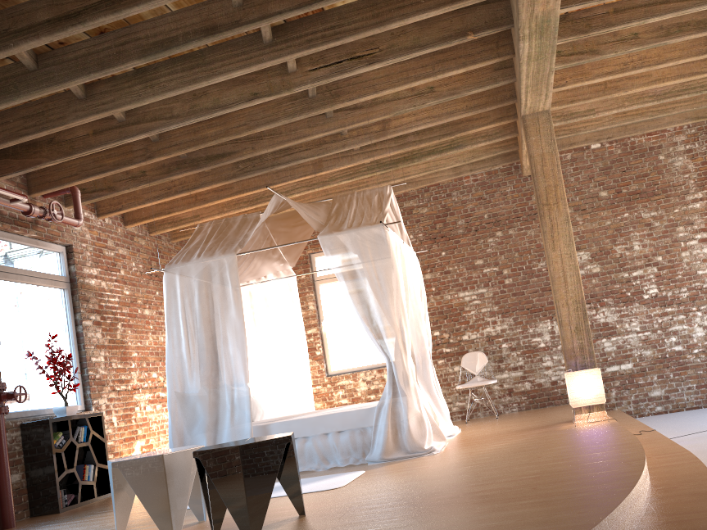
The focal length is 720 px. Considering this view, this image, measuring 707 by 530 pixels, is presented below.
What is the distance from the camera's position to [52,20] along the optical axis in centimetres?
484

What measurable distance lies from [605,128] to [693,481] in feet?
19.7

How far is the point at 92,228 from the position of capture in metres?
8.47

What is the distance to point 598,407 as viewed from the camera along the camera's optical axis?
6.81 metres

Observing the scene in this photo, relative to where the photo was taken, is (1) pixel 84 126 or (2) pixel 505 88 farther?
(2) pixel 505 88

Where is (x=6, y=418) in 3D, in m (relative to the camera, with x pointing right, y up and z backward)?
(-3.11, -1.39, -6.61)

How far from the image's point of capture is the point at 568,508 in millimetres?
3127

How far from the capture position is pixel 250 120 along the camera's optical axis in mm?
7011

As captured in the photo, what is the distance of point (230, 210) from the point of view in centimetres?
952

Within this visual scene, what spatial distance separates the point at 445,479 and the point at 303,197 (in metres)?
5.95

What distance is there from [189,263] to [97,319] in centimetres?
184

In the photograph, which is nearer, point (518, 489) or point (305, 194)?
point (518, 489)

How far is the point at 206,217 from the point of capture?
31.4 feet

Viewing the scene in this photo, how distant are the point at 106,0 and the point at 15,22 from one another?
2.10 ft

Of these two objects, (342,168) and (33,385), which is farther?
(342,168)

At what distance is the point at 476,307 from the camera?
9.82 metres

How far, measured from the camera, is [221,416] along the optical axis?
6775mm

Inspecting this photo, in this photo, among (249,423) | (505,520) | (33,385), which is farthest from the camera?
(33,385)

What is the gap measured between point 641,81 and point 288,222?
13.6 ft

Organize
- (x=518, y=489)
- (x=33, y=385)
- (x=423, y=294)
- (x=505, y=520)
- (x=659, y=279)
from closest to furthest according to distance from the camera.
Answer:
(x=505, y=520), (x=518, y=489), (x=33, y=385), (x=423, y=294), (x=659, y=279)

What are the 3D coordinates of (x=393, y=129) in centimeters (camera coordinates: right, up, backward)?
(43, 145, -790)

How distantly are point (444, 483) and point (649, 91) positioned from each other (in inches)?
236

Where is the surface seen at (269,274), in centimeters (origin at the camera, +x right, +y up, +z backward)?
(-99, -12, -868)
